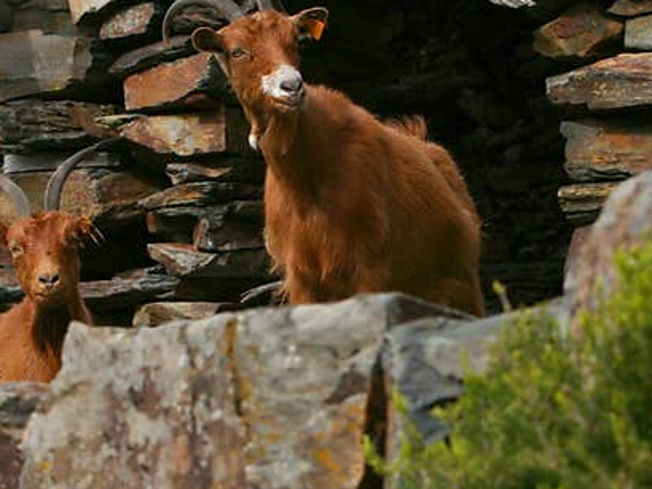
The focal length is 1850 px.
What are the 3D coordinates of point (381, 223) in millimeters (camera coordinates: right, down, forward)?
(260, -97, 8605)

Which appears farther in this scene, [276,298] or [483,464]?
[276,298]

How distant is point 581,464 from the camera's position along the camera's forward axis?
179 inches

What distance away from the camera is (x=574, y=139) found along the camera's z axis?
12150 millimetres

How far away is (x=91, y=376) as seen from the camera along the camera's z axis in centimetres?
587

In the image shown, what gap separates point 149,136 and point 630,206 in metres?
7.16

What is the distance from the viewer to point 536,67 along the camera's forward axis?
46.2 ft

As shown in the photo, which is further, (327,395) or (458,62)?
(458,62)

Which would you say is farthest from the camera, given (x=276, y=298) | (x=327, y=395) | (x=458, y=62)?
(x=458, y=62)

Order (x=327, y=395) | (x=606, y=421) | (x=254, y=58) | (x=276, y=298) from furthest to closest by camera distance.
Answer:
(x=276, y=298)
(x=254, y=58)
(x=327, y=395)
(x=606, y=421)

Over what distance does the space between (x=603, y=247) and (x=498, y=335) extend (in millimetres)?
377

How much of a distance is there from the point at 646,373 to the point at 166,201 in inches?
302

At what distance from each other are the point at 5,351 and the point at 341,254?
81.8 inches

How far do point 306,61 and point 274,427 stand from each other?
7882 millimetres

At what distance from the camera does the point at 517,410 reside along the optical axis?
4689mm

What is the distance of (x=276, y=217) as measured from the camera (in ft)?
28.9

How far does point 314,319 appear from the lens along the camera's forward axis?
18.2 feet

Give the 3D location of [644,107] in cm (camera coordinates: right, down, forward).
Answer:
(206, -89, 1196)

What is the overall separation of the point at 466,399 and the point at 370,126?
416 centimetres

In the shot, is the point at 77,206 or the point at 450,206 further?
the point at 77,206

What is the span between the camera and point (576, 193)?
12.0 metres

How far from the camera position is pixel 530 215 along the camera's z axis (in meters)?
15.1

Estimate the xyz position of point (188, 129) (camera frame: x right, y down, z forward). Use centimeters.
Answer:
(-88, -74, 1185)
